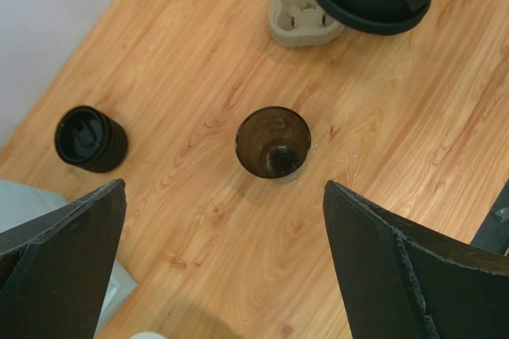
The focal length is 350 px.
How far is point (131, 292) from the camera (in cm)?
49.9
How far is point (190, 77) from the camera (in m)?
0.583
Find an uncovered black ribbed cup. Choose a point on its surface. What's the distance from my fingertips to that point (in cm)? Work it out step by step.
Where the fingertips would meet: pixel (223, 192), depth ≈ 14.9 cm
Uncovered black ribbed cup: pixel (91, 143), depth ≈ 52.5 cm
Ahead = object depth − fingertip depth = 52.5 − 14.9 = 37.6 cm
Right of the fingertips ≈ -19.9 cm
Down from the fingertips ≈ -2.5 cm
Distance = √(ahead² + right² + down²) = √(37.6² + (-19.9)² + (-2.5)²) = 42.6 cm
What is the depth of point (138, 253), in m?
0.517
